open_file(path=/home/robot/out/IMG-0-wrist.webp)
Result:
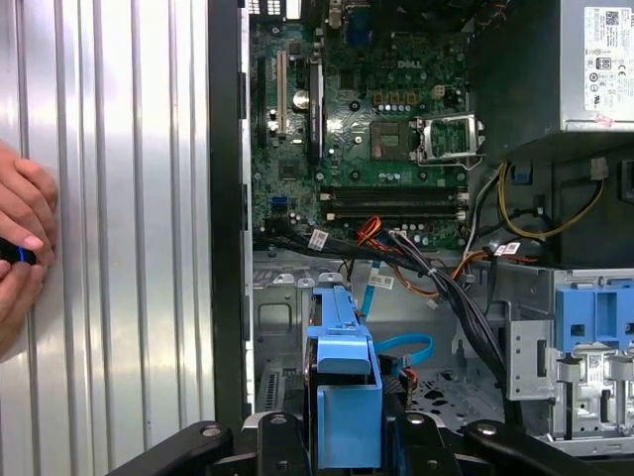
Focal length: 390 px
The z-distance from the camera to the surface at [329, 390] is 12.6 cm.
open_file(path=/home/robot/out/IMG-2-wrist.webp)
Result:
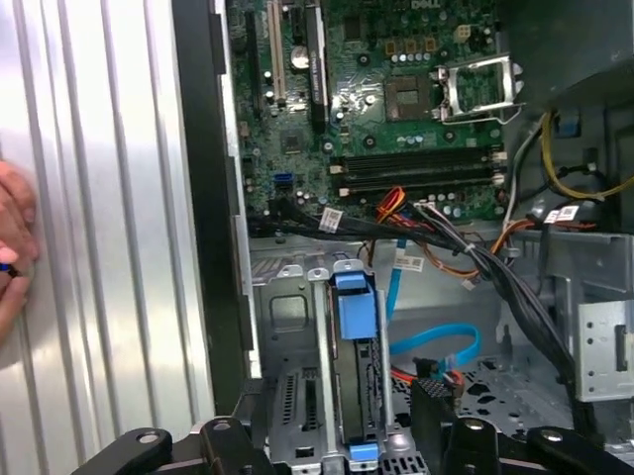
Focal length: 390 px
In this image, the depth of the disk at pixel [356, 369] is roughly 24.1 cm.
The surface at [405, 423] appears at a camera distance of 29.9 cm.
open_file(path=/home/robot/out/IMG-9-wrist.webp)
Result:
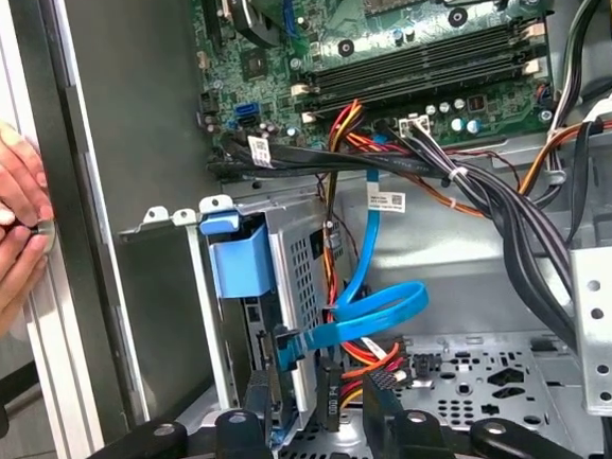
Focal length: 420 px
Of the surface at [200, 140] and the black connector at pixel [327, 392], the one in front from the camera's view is the black connector at pixel [327, 392].
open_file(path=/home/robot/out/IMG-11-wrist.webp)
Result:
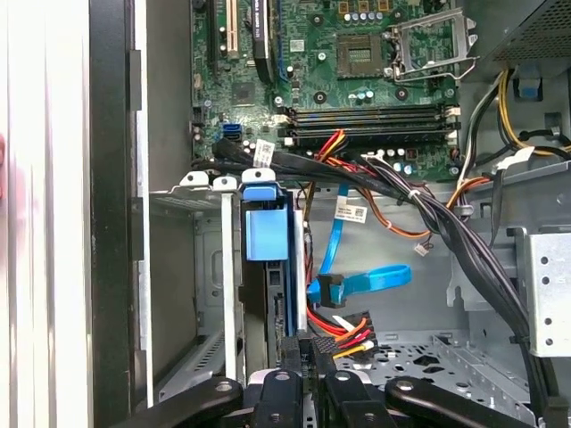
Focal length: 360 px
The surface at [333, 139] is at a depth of 25.9 cm.
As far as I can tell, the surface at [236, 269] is 19.0 cm from the camera.
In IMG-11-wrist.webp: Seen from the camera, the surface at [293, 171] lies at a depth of 25.7 cm.
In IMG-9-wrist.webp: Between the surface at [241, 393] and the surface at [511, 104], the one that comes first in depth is the surface at [241, 393].
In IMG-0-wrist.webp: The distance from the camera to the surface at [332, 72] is 42.1 cm.
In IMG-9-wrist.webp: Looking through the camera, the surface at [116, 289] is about 20.4 cm away.
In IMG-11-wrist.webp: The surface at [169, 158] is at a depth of 26.5 cm.
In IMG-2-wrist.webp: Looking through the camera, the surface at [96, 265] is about 38.2 cm away.
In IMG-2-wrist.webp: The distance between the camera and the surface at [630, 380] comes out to 23.5 cm.
